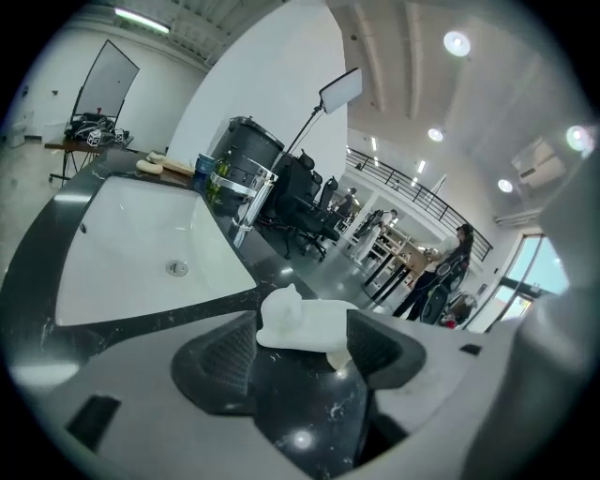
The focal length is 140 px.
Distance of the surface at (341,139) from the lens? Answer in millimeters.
Relative to the camera, the surface at (341,139) sits at a depth of 3088mm.
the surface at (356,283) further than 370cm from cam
no
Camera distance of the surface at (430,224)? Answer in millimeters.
Measured from the camera, the surface at (430,224) is 4426mm away.
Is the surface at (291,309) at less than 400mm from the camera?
yes
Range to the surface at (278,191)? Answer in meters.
The surface at (278,191) has a depth from the camera of 1.707m.
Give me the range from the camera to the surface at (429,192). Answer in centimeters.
The range from the camera to the surface at (429,192) is 455.8cm.
